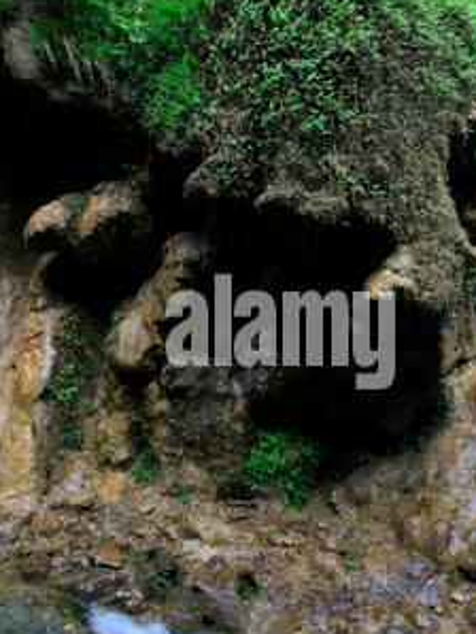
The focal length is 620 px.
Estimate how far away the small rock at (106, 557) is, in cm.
557.8
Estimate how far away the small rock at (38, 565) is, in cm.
542.4
